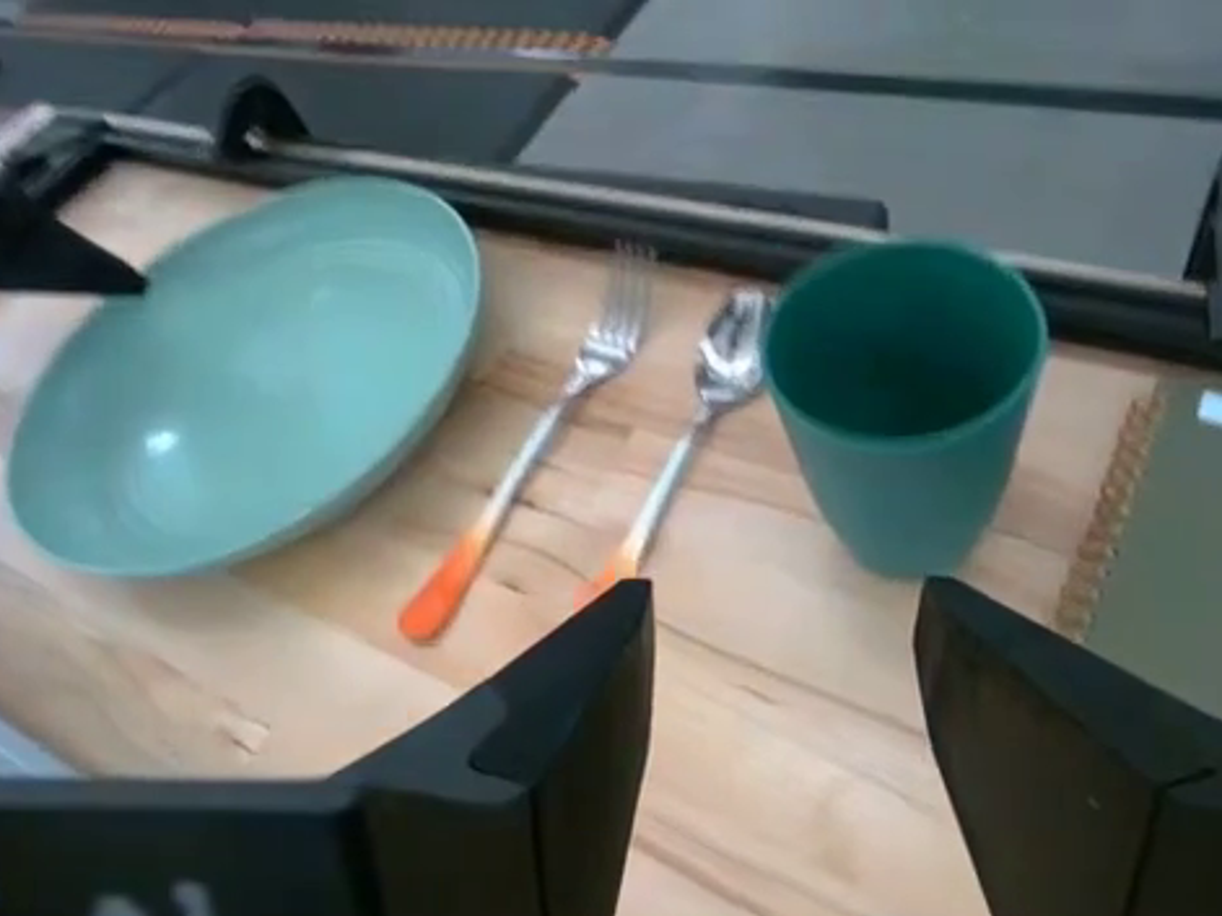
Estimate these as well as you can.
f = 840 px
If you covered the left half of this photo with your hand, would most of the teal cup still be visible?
Yes
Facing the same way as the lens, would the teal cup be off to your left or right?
Right
